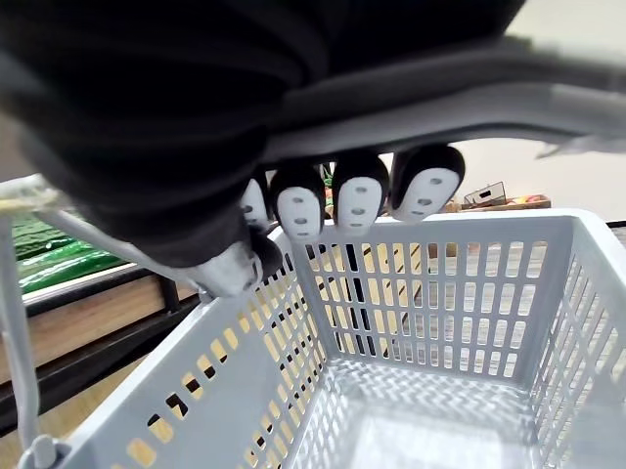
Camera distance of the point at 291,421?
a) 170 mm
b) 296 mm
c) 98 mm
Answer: b
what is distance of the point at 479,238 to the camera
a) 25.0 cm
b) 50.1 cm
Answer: a
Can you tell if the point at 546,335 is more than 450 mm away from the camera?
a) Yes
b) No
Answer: b
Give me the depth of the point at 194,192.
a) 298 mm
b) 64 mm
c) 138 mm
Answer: b
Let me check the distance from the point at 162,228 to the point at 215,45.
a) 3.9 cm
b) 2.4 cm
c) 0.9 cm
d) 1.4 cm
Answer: a
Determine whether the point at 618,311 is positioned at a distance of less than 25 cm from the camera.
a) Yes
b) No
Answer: a
